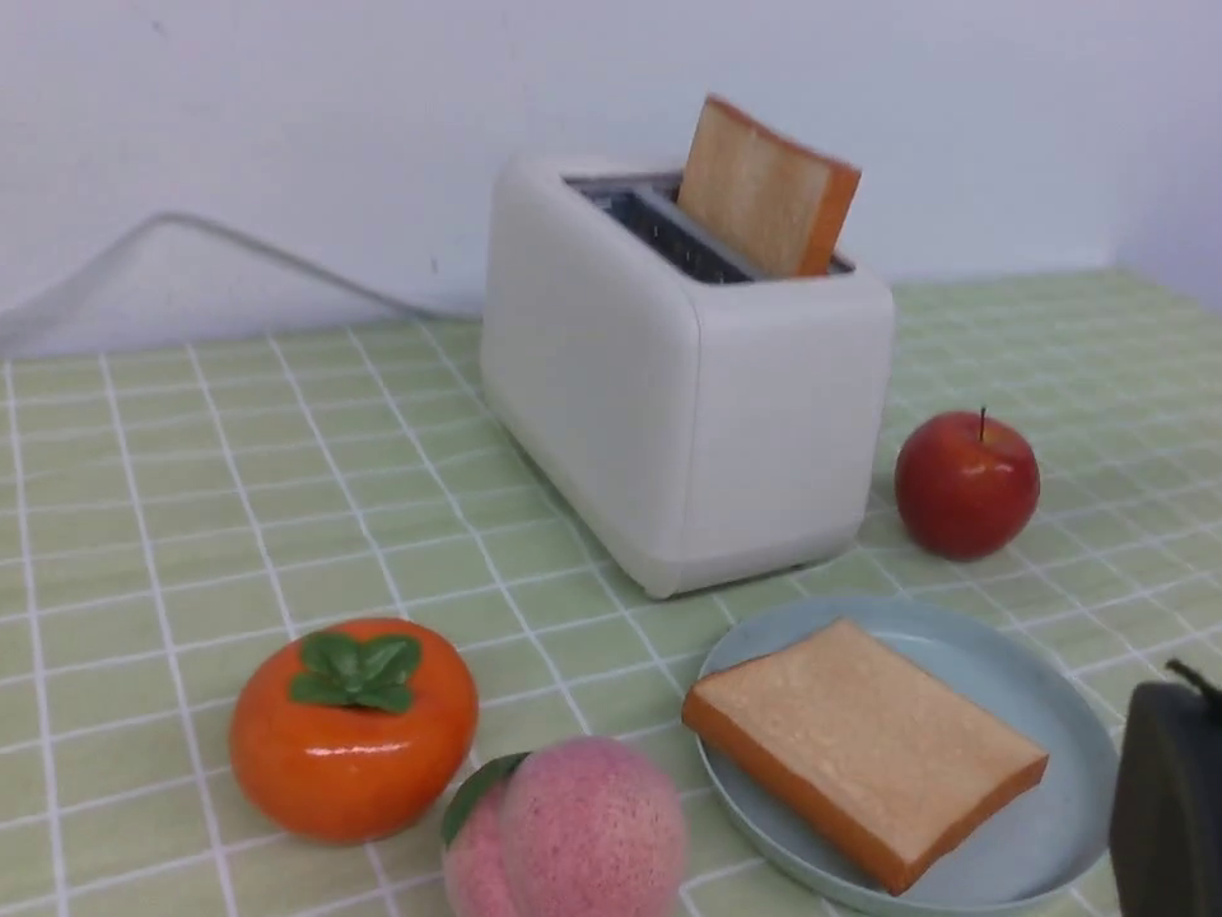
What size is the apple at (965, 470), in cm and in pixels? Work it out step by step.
True span: about 8.2 cm
Edge pixels: (959, 411), (975, 558)
Span in pixels = sqrt((975 - 959)^2 + (558 - 411)^2) = 148 px
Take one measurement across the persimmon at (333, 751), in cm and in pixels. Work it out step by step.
True span: about 8.5 cm
Edge pixels: (279, 824), (426, 628)
Span in pixels = sqrt((426 - 279)^2 + (824 - 628)^2) = 245 px
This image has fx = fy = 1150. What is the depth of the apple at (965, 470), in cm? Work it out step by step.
Depth = focal length * true span / span in pixels = 1150 * 8.2 / 148 = 63.7 cm
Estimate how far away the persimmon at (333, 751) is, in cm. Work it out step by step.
Depth = focal length * true span / span in pixels = 1150 * 8.5 / 245 = 39.9 cm
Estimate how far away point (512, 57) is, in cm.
76.2
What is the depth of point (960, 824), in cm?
44.2
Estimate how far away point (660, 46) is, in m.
0.810
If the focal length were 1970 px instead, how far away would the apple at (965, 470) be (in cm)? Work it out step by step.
Depth = focal length * true span / span in pixels = 1970 * 8.2 / 148 = 109.1 cm
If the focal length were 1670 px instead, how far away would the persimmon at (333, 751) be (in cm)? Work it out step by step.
Depth = focal length * true span / span in pixels = 1670 * 8.5 / 245 = 57.9 cm
